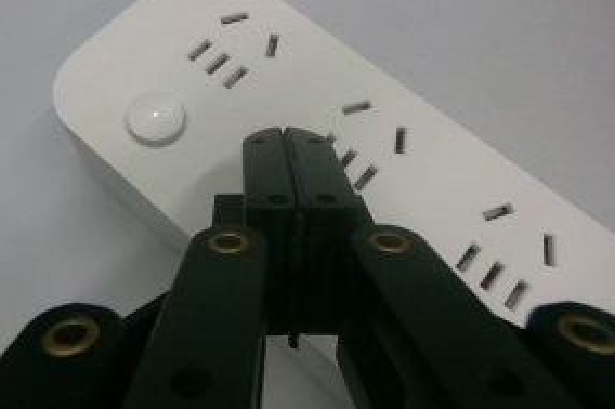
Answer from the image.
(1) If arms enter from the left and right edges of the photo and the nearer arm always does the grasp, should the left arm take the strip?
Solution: no
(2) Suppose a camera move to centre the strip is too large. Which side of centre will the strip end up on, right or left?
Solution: left
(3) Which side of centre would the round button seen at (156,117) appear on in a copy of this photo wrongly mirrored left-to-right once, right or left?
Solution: right
